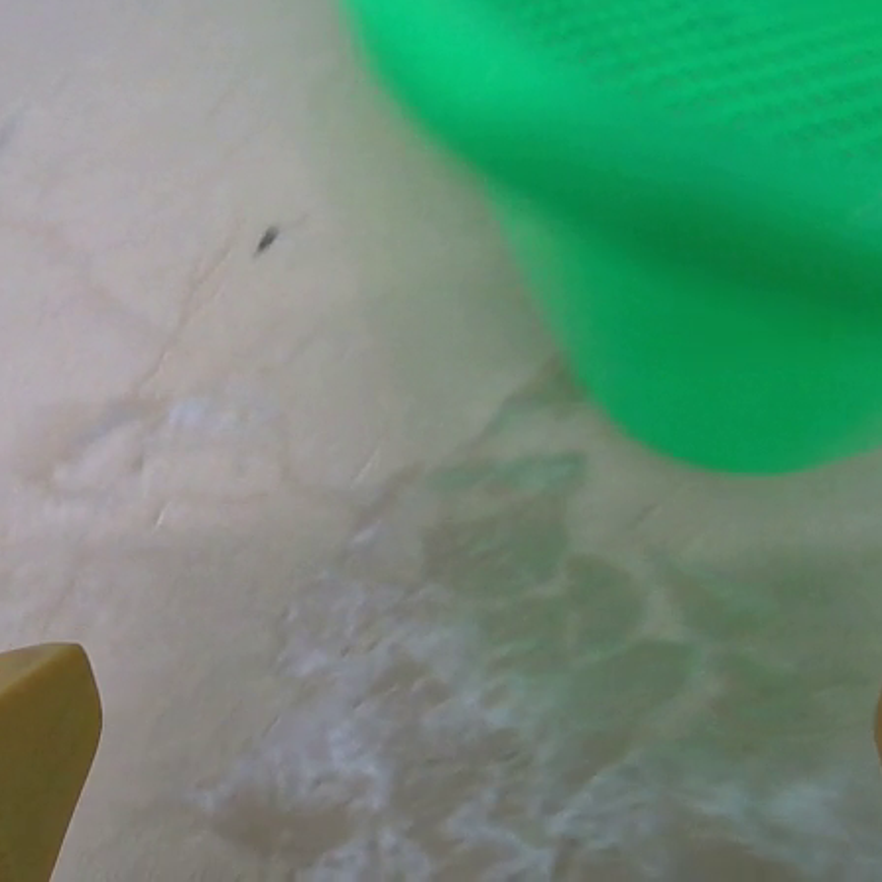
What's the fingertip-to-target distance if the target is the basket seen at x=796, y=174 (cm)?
About 6.6 centimetres
